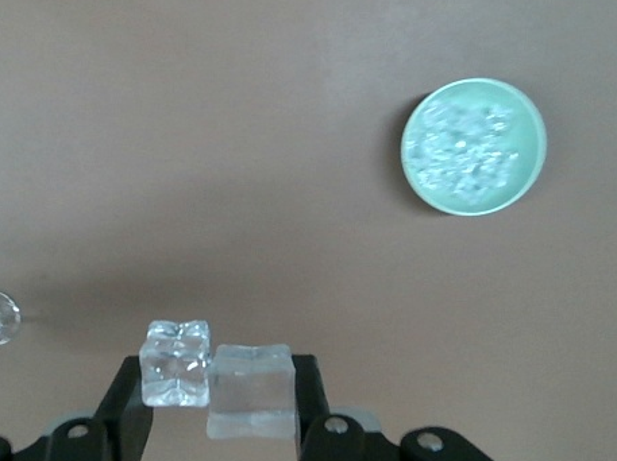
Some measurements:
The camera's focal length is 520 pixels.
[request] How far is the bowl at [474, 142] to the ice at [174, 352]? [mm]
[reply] approximately 462 mm
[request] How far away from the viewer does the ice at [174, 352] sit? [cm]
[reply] approximately 14.9 cm
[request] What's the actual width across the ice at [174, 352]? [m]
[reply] approximately 0.019 m
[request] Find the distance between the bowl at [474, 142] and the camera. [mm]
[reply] approximately 529 mm
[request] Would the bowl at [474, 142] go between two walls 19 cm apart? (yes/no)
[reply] yes
